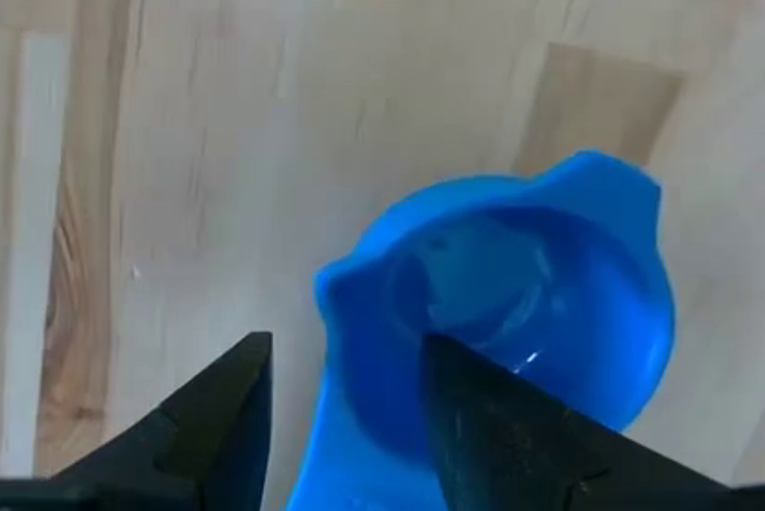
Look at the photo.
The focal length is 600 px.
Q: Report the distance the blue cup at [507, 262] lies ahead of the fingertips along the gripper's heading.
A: 0.6 inches
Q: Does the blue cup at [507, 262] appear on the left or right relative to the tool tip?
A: Right
